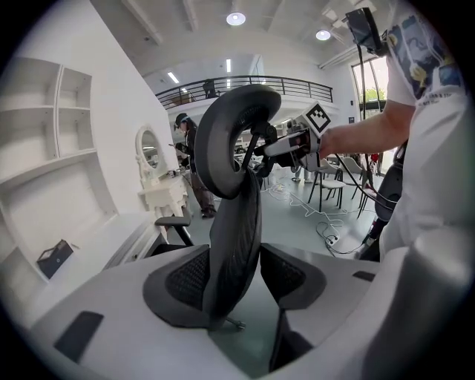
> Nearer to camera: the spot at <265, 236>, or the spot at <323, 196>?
The spot at <265, 236>
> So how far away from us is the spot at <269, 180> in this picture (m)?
3.03 m
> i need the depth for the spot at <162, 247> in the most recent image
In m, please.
0.63 m
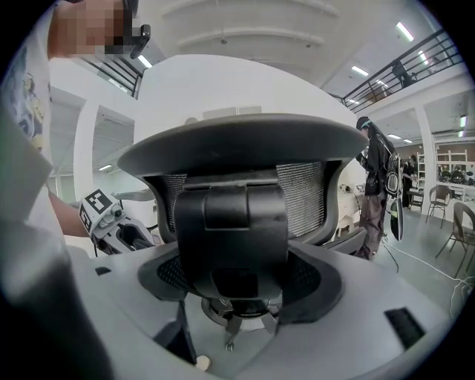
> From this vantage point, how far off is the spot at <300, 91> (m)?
1.25 m
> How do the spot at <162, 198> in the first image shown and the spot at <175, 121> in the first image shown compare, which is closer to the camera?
The spot at <162, 198> in the first image shown
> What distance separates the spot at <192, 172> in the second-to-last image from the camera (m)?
1.45 m
